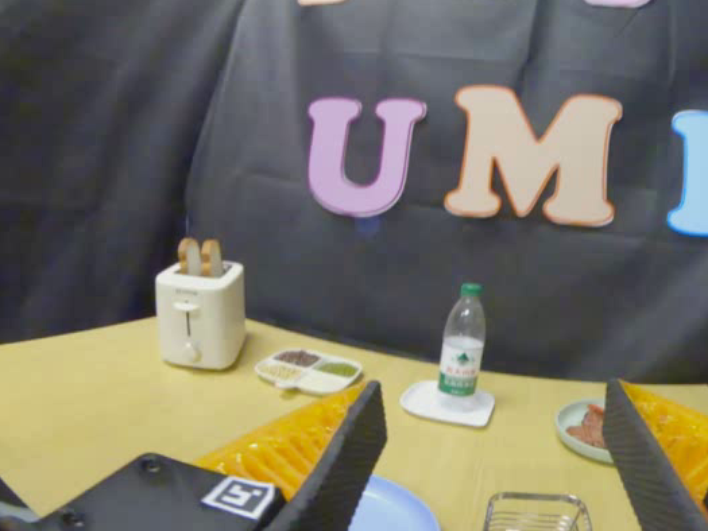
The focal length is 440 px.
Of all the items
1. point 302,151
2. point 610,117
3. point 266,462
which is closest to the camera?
point 266,462

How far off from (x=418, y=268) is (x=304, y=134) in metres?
0.460

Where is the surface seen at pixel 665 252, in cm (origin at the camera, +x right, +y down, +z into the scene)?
(57.4, -1.5, 67.8)

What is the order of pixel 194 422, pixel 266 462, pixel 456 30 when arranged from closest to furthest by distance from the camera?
pixel 266 462 < pixel 194 422 < pixel 456 30

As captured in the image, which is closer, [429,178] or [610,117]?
[610,117]

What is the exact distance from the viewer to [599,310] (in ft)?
2.489

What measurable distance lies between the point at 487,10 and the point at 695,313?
2.810 ft

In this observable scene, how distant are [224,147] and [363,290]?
597 mm

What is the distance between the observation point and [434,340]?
93.9cm

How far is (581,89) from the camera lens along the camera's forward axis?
706mm

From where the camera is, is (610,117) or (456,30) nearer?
(610,117)

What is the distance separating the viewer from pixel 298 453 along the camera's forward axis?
10.1cm

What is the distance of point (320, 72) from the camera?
3.228ft

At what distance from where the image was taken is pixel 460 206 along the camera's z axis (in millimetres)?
861

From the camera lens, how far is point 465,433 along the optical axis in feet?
1.880

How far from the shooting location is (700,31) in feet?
1.825

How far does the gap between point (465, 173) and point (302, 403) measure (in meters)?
0.582

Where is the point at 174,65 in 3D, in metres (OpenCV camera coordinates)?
(-0.572, -0.607, 1.084)

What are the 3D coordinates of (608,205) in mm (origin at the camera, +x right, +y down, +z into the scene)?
(472, -125, 719)

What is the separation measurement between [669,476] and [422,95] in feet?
3.047

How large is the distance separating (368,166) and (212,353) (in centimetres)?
55.0

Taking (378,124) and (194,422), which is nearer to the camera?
(194,422)

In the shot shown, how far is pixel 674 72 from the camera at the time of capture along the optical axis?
1.986 ft
